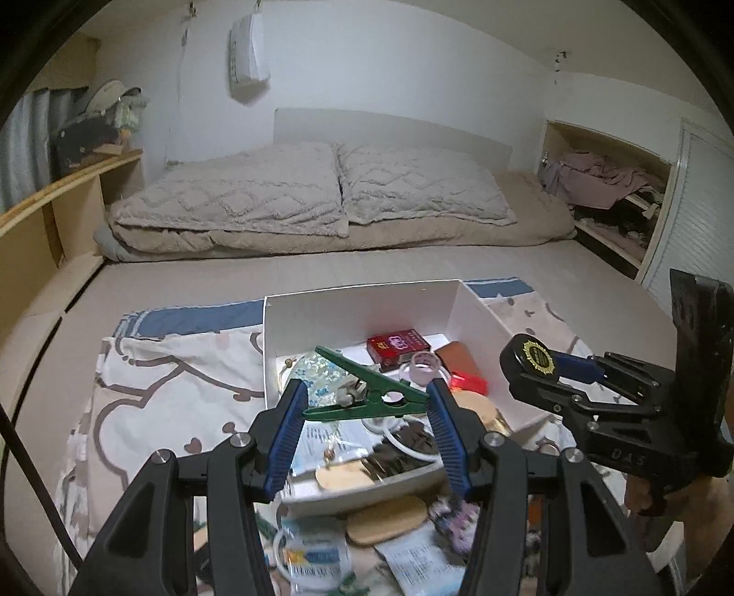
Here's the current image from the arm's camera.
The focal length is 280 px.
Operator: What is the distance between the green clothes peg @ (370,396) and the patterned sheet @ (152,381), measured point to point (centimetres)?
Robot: 39.2 cm
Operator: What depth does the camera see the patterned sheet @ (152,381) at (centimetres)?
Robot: 32.6 cm
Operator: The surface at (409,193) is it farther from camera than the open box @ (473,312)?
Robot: Yes
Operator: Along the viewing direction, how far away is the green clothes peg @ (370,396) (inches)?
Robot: 4.4 in
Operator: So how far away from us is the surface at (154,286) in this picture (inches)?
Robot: 21.2 in
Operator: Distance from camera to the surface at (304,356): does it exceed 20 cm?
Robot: Yes
